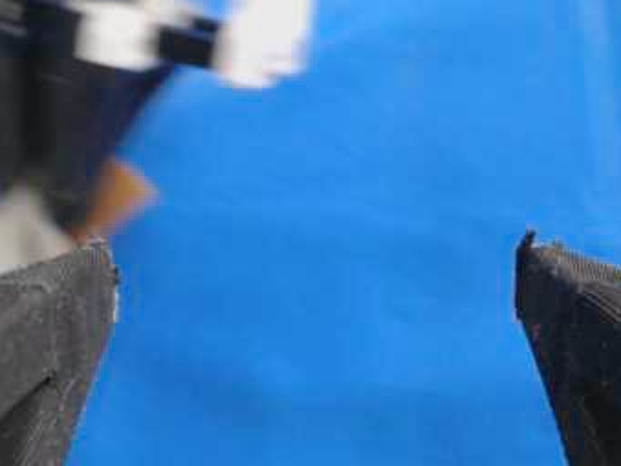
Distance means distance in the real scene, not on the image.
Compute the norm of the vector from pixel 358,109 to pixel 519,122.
61 mm
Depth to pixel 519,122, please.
437 mm
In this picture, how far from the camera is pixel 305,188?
426 mm
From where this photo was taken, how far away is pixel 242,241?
416 mm
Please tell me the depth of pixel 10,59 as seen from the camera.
322 mm
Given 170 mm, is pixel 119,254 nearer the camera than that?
no
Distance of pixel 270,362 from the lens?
392 mm
